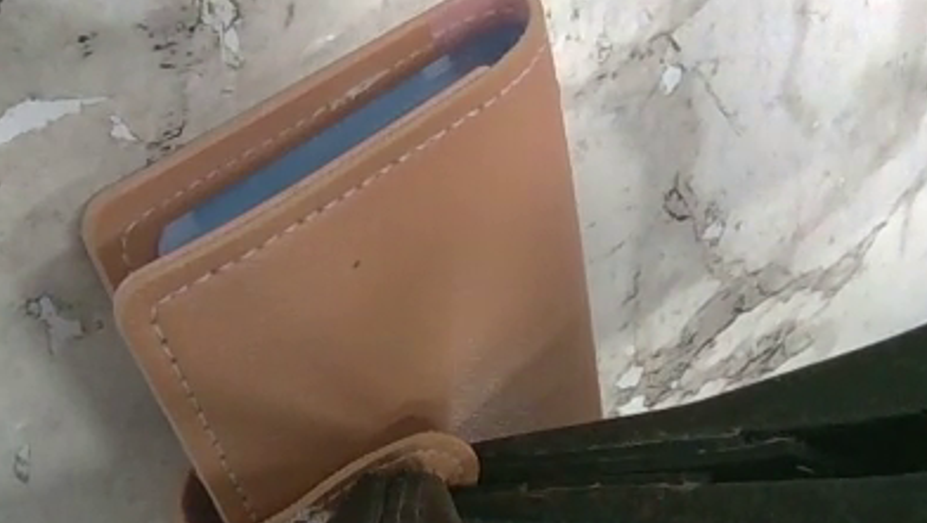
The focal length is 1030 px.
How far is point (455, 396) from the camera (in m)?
0.155
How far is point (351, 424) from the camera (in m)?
0.144
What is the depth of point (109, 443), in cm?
14.0
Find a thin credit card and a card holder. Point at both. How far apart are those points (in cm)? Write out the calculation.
Thin credit card: at (372, 112), depth: about 14.2 cm
Card holder: at (360, 332), depth: about 13.8 cm
Offset in the image plane: about 3.1 cm
Depth offset = 14.2 - 13.8 = 0.4 cm
Distance = sqrt(offset in the image plane^2 + depth offset^2) = sqrt(3.1^2 + 0.4^2) = 3.1 cm
